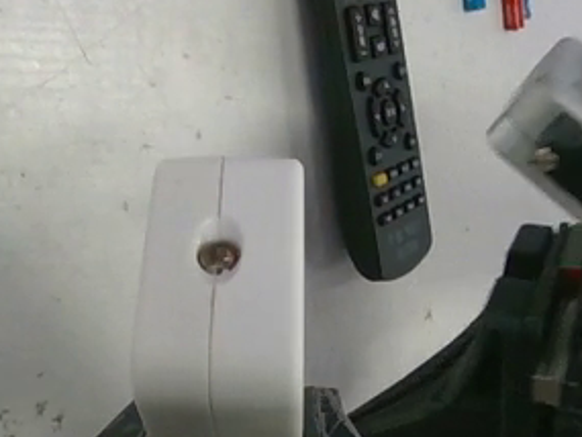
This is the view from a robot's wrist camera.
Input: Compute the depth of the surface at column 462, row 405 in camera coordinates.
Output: That's 24.4cm.
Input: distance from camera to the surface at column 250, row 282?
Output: It's 9.2cm away.
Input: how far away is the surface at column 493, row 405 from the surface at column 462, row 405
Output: About 1.0cm.
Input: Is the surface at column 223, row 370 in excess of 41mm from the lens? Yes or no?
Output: Yes.
